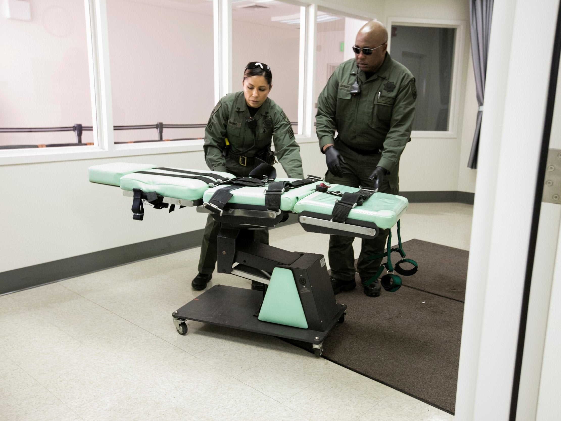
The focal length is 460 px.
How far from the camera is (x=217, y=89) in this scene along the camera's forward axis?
13.0ft

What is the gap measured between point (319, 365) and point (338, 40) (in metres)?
4.04

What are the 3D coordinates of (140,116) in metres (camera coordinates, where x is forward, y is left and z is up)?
(3.91, 1.20, 0.80)

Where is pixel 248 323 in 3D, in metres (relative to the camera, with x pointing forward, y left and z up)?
(2.30, 0.16, -0.57)

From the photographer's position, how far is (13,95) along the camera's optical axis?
2906mm

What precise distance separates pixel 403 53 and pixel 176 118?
3166mm

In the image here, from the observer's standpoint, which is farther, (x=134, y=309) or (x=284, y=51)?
(x=284, y=51)

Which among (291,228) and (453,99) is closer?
(291,228)

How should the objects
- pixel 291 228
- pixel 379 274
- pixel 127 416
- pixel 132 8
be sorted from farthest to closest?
1. pixel 291 228
2. pixel 132 8
3. pixel 379 274
4. pixel 127 416

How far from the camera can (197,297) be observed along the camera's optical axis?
2.61 m

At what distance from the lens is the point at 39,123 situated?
3.12 meters

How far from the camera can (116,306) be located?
2748 millimetres

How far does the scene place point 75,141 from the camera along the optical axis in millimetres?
3311

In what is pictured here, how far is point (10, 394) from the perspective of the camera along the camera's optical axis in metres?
1.91

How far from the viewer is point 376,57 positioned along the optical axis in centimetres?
267

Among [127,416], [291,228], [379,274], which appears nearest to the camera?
[127,416]

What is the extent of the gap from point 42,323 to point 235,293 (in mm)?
1068

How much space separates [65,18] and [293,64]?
2376 mm

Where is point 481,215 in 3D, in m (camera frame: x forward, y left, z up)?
(0.70, -0.31, -0.01)

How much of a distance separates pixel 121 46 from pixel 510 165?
3614 mm

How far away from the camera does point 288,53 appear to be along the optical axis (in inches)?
189

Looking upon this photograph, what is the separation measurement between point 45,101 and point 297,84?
8.51ft

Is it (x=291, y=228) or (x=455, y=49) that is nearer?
(x=291, y=228)
